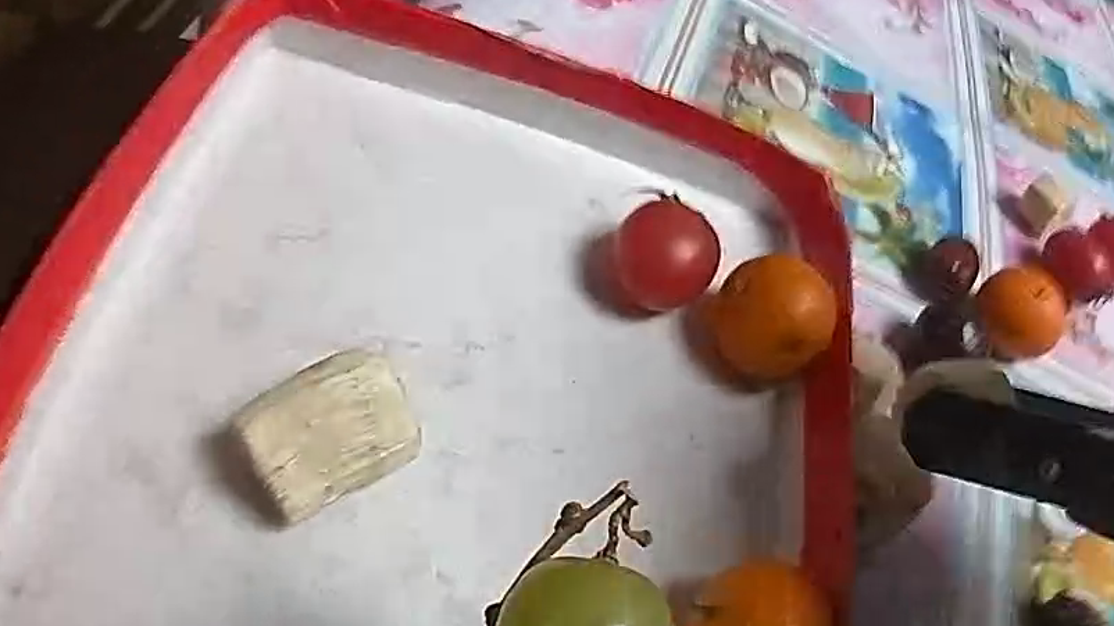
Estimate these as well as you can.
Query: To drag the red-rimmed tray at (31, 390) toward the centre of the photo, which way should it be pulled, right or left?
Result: right
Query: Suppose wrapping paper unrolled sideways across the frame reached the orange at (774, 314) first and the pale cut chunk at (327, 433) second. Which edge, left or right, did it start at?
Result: right
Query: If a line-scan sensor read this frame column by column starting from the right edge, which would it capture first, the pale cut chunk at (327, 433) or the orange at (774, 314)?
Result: the orange
